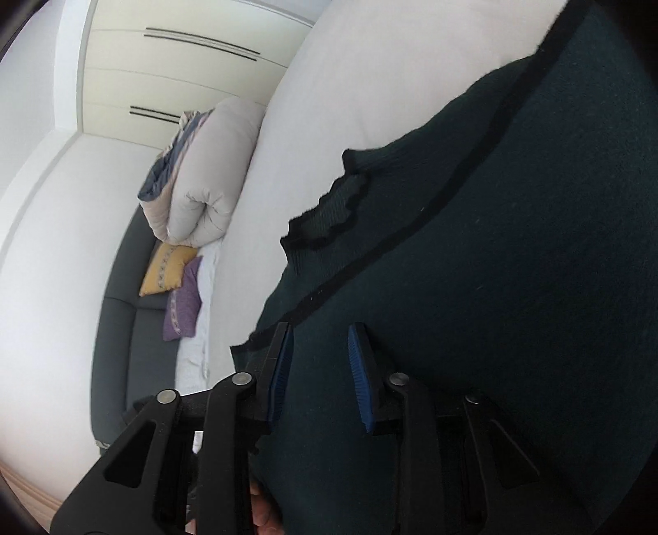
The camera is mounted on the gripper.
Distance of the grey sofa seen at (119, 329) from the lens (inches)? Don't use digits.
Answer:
Fifty-one inches
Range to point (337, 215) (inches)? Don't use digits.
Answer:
Eight inches
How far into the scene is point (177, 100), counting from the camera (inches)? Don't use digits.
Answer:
Sixty-three inches
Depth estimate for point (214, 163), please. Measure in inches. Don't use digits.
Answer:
Thirty-nine inches
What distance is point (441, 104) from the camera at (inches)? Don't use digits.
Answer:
Six inches
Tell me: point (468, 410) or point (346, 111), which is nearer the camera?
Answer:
Point (468, 410)
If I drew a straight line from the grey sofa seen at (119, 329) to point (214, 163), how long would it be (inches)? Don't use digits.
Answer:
Fifty-one inches
